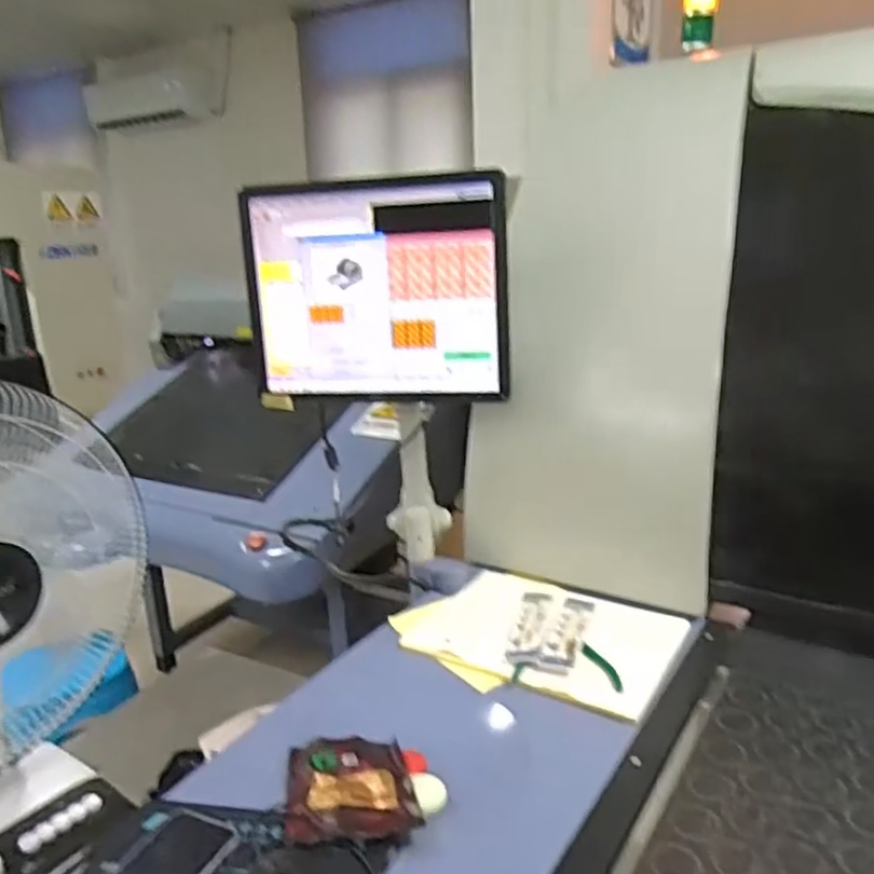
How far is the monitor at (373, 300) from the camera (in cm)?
104.1
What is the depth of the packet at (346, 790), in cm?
72.6
